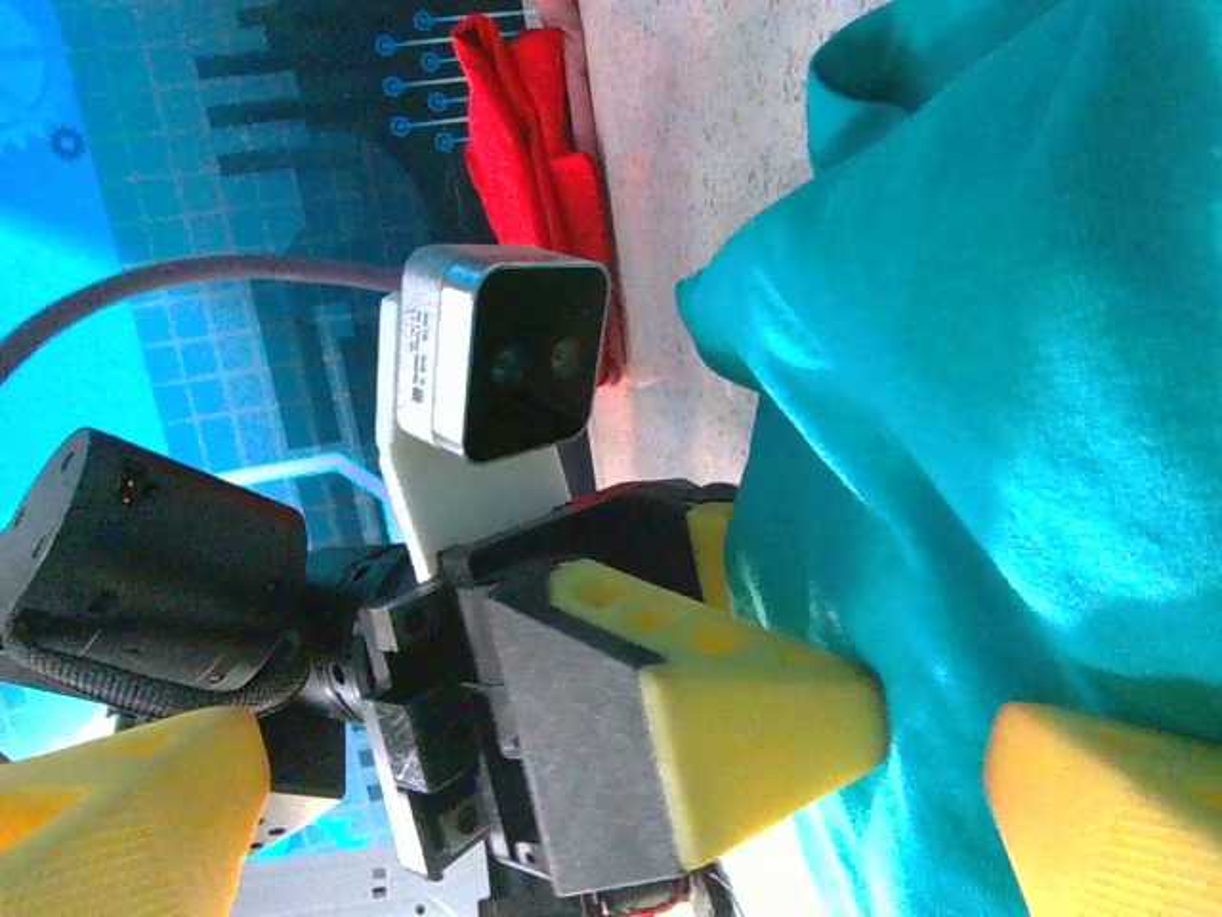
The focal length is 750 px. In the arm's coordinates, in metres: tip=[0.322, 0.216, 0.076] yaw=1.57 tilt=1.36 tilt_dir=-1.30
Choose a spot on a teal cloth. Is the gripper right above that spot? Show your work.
Teal cloth: at (969, 323)
Where the gripper would land: (988, 665)
Error right in the image ≈ -0.020 m
Error up in the image ≈ 0.042 m
Image right, in the arm's axes = (cos(yaw), sin(yaw)) = (cos(1.57), sin(1.57)) = (0.001, 1.000)
Image up, in the arm's axes = (-sin(yaw), cos(yaw)) = (-1.000, 0.001)
Move = error right × image right + error up × image up = -0.020 × (0.001, 1.000) + 0.042 × (-1.000, 0.001) = (-0.042, -0.020) m
Target = tip + move = (0.322, 0.216) + (-0.042, -0.020) = (0.280, 0.196) m
Length of the move = √((-0.042)² + (-0.020)²) = 0.047 m
Lined up (within 0.02 m)? 0.047 ≥ 0.02, so no
